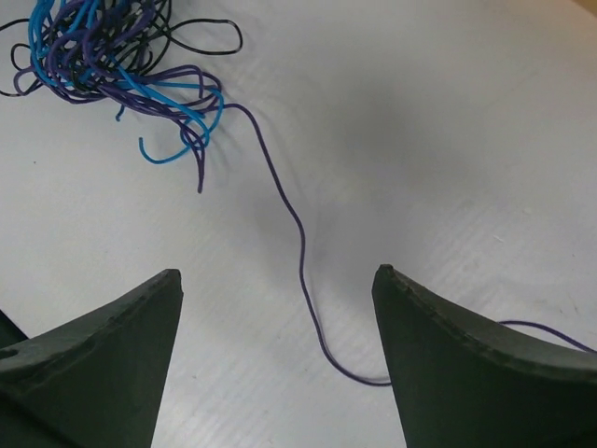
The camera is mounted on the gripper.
Question: Estimate the camera's range to the point at (427,122).
1. 9 centimetres 2. 39 centimetres 3. 18 centimetres
Answer: 3

Question: Depth of the point at (487,47) from the viewer?
1. 18 centimetres 2. 4 centimetres 3. 8 centimetres 4. 37 centimetres
Answer: 1

Question: Report the depth value at the point at (257,311).
1. 12 centimetres 2. 36 centimetres 3. 21 centimetres 4. 61 centimetres
Answer: 3

Question: From this vantage point, how far off is the point at (481,113)?
1. 18 centimetres 2. 37 centimetres
Answer: 1

